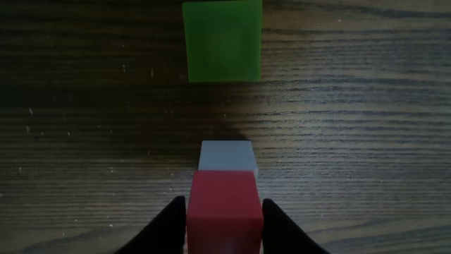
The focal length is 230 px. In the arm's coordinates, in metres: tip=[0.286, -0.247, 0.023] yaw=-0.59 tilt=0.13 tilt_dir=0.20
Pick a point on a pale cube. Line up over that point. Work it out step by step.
Pale cube: at (226, 155)
Spot straight below the gripper: (219, 169)
Offset right in the picture: about 0.003 m
Offset up in the picture: about 0.017 m
Picture right, in the arm's axes = (cos(yaw), sin(yaw)) = (cos(-0.59), sin(-0.59)) = (0.831, -0.556)
Picture up, in the arm's axes = (-sin(yaw), cos(yaw)) = (0.556, 0.831)
Move = offset right * picture right + offset up * picture up = 0.003 * (0.831, -0.556) + 0.017 * (0.556, 0.831) = (0.012, 0.012) m
Goal = tip + move = (0.286, -0.247) + (0.012, 0.012) = (0.298, -0.235) m
Distance to move = sqrt(0.012^2 + 0.012^2) = 0.017 m
Lined up already (within 0.02 m)? 0.017 < 0.02, so yes
